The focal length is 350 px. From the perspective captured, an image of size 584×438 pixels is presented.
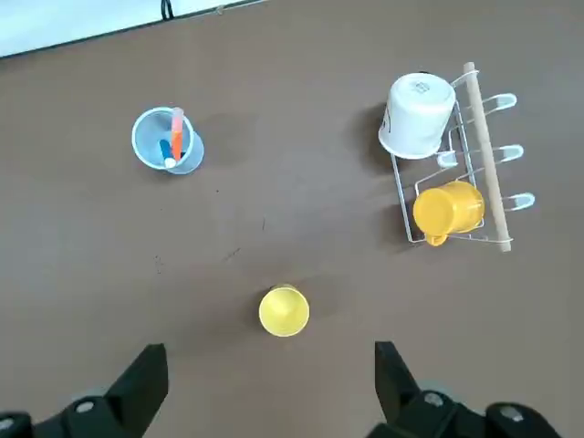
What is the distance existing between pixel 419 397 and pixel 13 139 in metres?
0.744

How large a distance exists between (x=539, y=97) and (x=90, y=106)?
0.787 m

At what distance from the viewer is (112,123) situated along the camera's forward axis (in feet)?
1.985

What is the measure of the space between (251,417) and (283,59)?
0.631 m

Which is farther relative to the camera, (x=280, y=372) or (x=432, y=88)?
(x=280, y=372)

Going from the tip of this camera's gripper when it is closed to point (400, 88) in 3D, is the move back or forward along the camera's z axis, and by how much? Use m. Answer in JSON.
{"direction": "forward", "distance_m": 0.318}

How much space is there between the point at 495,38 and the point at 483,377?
604 millimetres

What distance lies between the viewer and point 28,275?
0.606 metres

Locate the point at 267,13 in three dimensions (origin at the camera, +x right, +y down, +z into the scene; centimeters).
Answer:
(-4.4, -36.0, 60.8)

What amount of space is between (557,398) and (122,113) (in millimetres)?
923

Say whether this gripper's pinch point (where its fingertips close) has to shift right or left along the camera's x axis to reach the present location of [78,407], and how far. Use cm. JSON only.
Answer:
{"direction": "left", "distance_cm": 5.0}

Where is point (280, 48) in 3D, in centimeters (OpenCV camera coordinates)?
(-2.2, -29.8, 61.0)

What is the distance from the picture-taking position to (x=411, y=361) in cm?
62.7

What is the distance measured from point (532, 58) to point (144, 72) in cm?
68.1

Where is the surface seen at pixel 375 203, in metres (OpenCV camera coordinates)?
(0.144, -0.031, 0.619)

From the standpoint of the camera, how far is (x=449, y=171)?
62.0cm

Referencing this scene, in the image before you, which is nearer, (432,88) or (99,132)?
(432,88)

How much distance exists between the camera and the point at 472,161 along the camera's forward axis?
2.036 ft

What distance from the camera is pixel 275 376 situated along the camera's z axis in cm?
62.2

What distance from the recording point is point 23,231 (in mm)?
604

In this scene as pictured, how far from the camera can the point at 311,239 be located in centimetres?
61.8

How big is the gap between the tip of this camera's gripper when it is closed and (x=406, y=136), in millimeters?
410

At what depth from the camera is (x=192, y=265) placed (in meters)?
0.614

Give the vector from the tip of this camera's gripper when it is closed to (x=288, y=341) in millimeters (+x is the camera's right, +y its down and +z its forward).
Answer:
(1, 159, 466)
